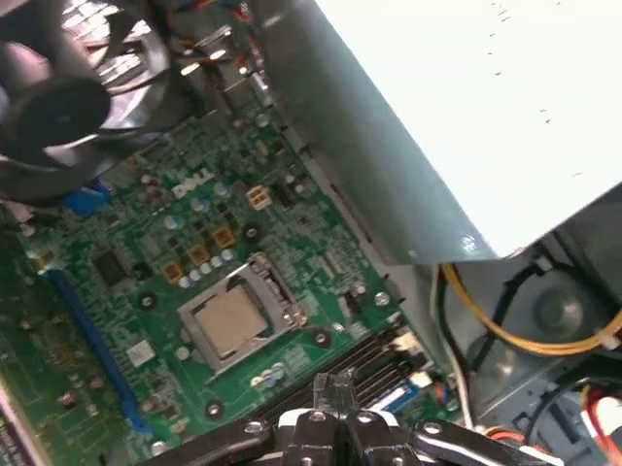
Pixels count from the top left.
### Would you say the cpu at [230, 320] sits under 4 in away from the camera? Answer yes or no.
no

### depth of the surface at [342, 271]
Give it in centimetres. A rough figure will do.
23 cm

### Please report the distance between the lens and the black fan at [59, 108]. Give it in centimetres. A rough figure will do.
14 cm

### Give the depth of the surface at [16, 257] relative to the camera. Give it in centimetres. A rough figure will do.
21 cm

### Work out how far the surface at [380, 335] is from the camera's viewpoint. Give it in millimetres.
223 mm

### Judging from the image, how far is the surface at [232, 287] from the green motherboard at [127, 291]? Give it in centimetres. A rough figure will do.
7 cm

